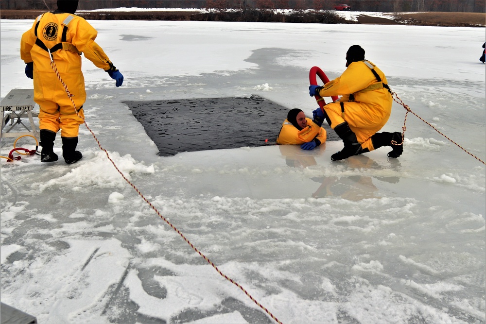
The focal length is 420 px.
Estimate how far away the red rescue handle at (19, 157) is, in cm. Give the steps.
Edges: (8, 154), (36, 151)
Physical size ≈ 26.0 cm
Size in the image = √((36 − 8)² + (154 − 151)²) = 28 px
Distance from the camera = focal length × physical size ÷ size in the image = 420 × 26.0 ÷ 28 = 390.0 cm
